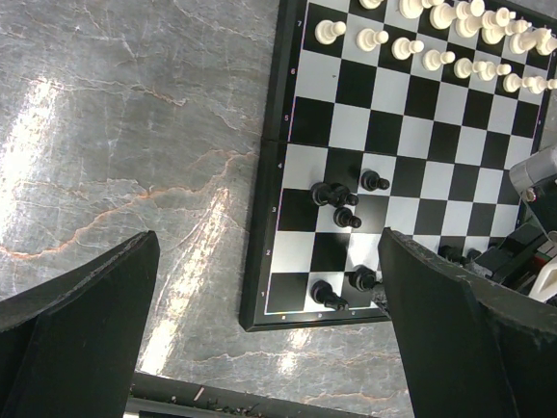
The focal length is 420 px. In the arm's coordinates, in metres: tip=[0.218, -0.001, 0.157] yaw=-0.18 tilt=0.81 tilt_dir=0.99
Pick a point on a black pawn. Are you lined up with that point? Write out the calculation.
Black pawn: at (322, 293)
Going straight down, the gripper lands at: (185, 184)
Error right in the image ≈ 0.098 m
Error up in the image ≈ -0.087 m
Image right, in the arm's axes = (cos(yaw), sin(yaw)) = (cos(-0.18), sin(-0.18)) = (0.984, -0.179)
Image up, in the arm's axes = (-sin(yaw), cos(yaw)) = (0.179, 0.984)
Move = error right × image right + error up × image up = 0.098 × (0.984, -0.179) + (-0.087) × (0.179, 0.984) = (0.081, -0.103) m
Target = tip + move = (0.218, -0.001) + (0.081, -0.103) = (0.299, -0.104) m
Distance to move = √(0.081² + (-0.103)²) = 0.131 m
Lined up (within 0.02 m)? 0.131 ≥ 0.02, so no
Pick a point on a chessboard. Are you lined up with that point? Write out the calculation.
Chessboard: at (367, 112)
Going straight down, the gripper lands at: (185, 184)
Error right in the image ≈ 0.134 m
Error up in the image ≈ 0.051 m
Image right, in the arm's axes = (cos(yaw), sin(yaw)) = (cos(-0.18), sin(-0.18)) = (0.984, -0.179)
Image up, in the arm's axes = (-sin(yaw), cos(yaw)) = (0.179, 0.984)
Move = error right × image right + error up × image up = 0.134 × (0.984, -0.179) + 0.051 × (0.179, 0.984) = (0.141, 0.026) m
Target = tip + move = (0.218, -0.001) + (0.141, 0.026) = (0.359, 0.025) m
Distance to move = √(0.141² + 0.026²) = 0.143 m
Lined up (within 0.02 m)? 0.143 ≥ 0.02, so no
